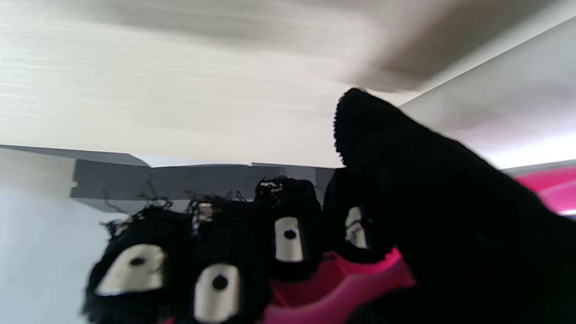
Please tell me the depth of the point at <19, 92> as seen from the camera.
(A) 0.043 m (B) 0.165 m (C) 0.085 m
B
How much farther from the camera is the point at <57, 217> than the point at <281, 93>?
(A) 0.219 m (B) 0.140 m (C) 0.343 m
A
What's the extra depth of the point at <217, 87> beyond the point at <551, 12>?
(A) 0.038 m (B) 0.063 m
B
